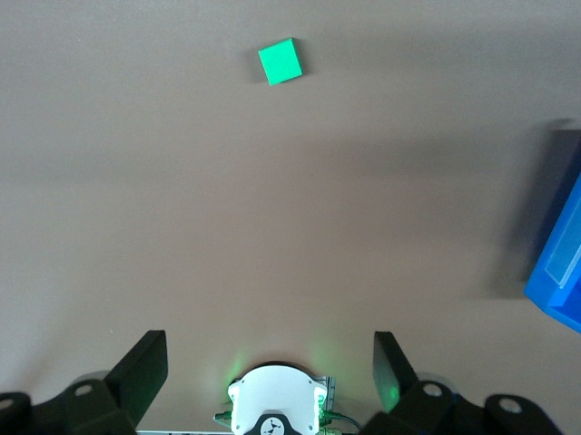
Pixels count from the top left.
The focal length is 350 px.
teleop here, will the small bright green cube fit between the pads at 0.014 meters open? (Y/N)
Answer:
N
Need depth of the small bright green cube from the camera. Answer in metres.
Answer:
about 0.346 meters
